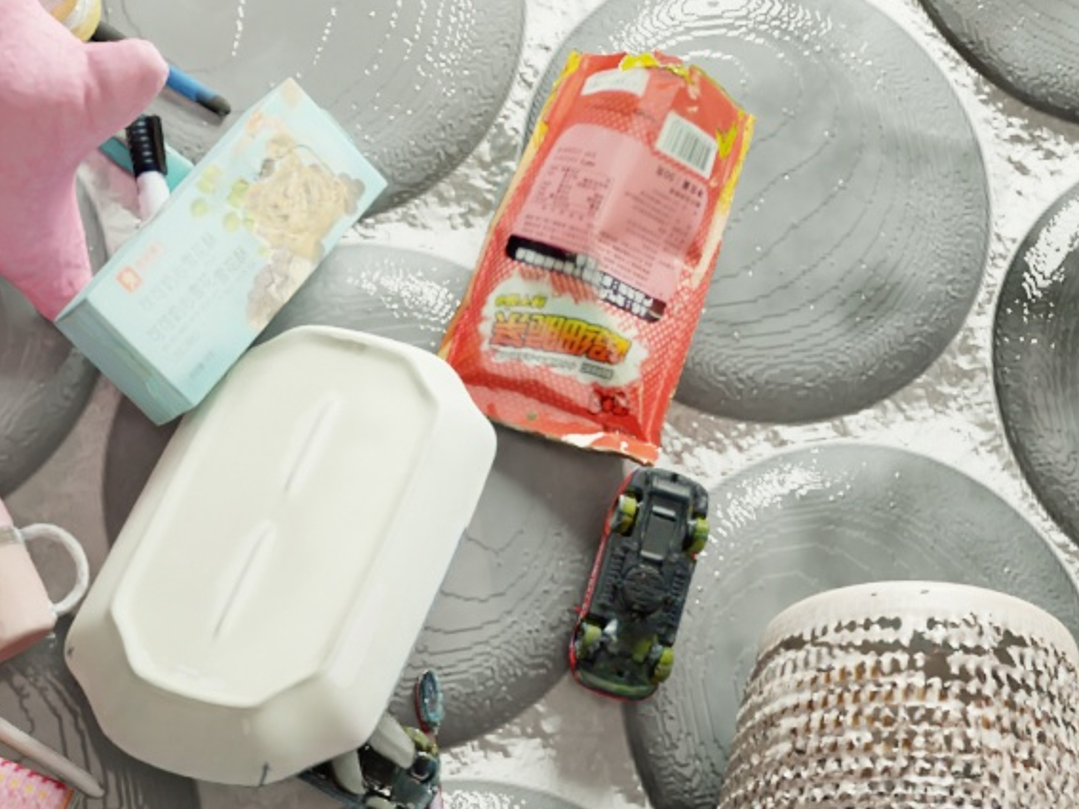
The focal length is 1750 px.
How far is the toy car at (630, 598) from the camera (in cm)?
90.1
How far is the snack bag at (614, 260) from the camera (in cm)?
92.2
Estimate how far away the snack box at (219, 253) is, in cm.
87.3
